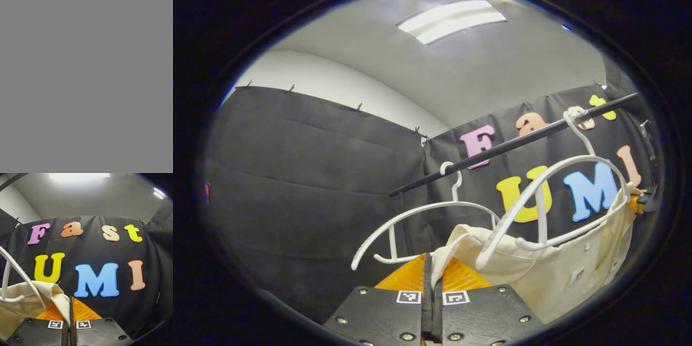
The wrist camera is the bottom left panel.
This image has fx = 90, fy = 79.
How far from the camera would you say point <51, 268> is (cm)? That's 63.0 cm.
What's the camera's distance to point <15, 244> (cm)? Roughly 71.7 cm from the viewpoint.
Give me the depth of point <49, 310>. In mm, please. 87 mm, roughly.
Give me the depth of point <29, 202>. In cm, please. Approximately 139.4 cm.
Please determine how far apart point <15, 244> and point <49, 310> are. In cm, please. That's roughly 103.7 cm.
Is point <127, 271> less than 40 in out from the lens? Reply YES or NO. YES
